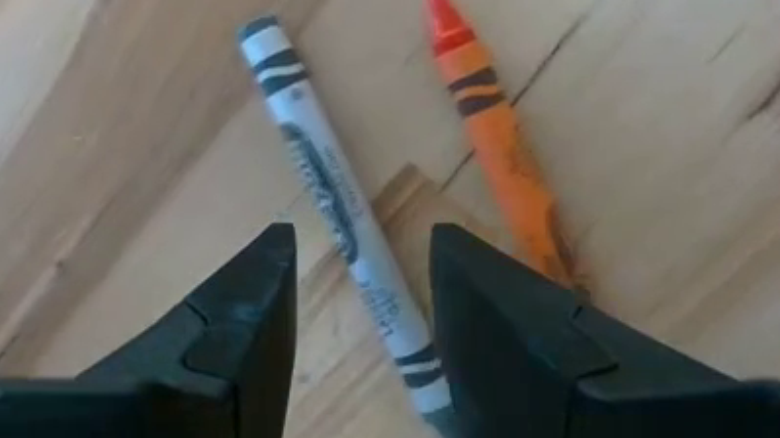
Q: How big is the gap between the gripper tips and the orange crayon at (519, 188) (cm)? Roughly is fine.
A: 3 centimetres.
